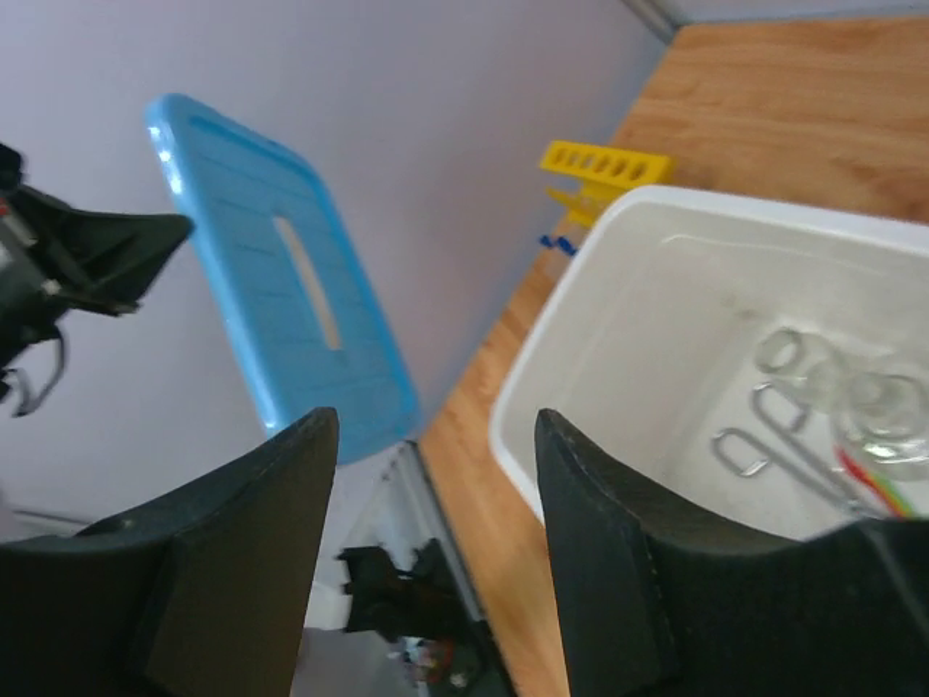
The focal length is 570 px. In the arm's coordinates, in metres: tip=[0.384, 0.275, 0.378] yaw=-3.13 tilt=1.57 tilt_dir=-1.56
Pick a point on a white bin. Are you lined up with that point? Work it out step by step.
White bin: pixel (649, 327)
Spot straight below the gripper: right of the image
Offset right in the image ≈ -0.082 m
Offset up in the image ≈ 0.233 m
Image right, in the arm's axes = (cos(yaw), sin(yaw)) = (cos(-3.13), sin(-3.13)) = (-1.000, -0.012)
Image up, in the arm's axes = (-sin(yaw), cos(yaw)) = (0.012, -1.000)
Move = offset right × image right + offset up × image up = -0.082 × (-1.000, -0.012) + 0.233 × (0.012, -1.000) = (0.085, -0.232) m
Target = tip + move = (0.384, 0.275) + (0.085, -0.232) = (0.469, 0.043) m
Distance to move = √(0.085² + (-0.232)²) = 0.247 m
Lined up (within 0.02 m)? 0.247 ≥ 0.02, so no
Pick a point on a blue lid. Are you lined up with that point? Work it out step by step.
Blue lid: pixel (311, 340)
Spot straight below the gripper: right of the image
Offset right in the image ≈ -0.237 m
Offset up in the image ≈ 0.210 m
Image right, in the arm's axes = (cos(yaw), sin(yaw)) = (cos(-3.13), sin(-3.13)) = (-1.000, -0.012)
Image up, in the arm's axes = (-sin(yaw), cos(yaw)) = (0.012, -1.000)
Move = offset right × image right + offset up × image up = -0.237 × (-1.000, -0.012) + 0.210 × (0.012, -1.000) = (0.240, -0.207) m
Target = tip + move = (0.384, 0.275) + (0.240, -0.207) = (0.624, 0.068) m
Distance to move = √(0.240² + (-0.207)²) = 0.317 m
Lined up (within 0.02 m)? 0.317 ≥ 0.02, so no
